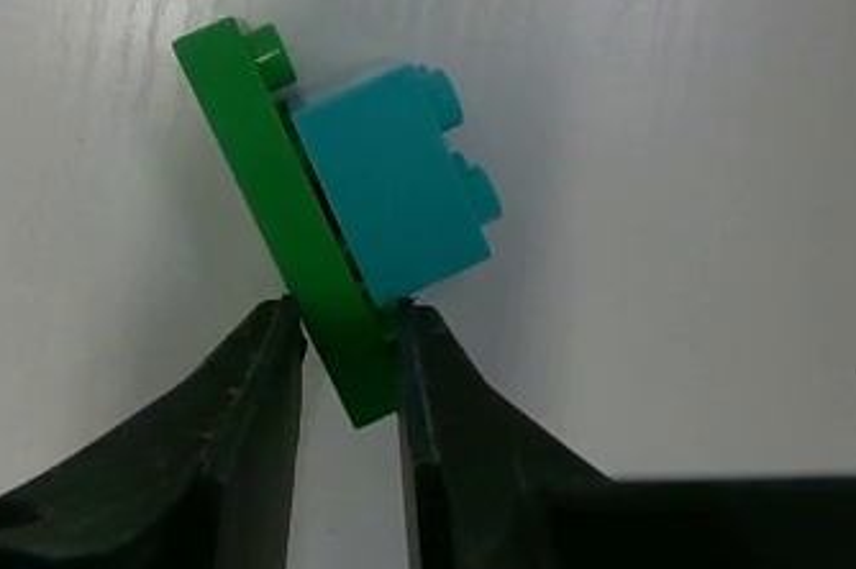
Prompt: Which half of the picture (left or right) would you mask so that the part of the green plate at pixel (249,155) disappears?
Response: Left.

Prompt: Going by the picture, should the green plate at pixel (249,155) be shifted left or right to make it less off-centre?
Response: Right.

